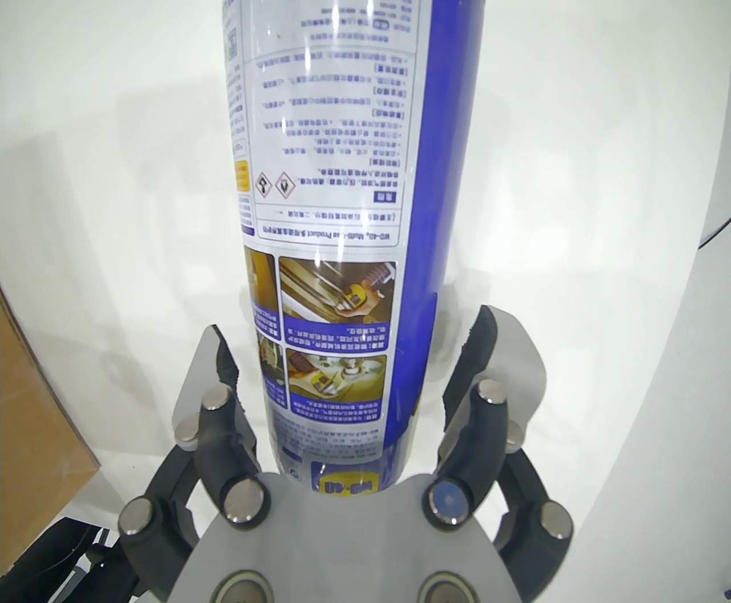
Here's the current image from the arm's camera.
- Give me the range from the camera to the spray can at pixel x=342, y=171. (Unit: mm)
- 60 mm
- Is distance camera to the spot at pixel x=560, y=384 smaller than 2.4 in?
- no
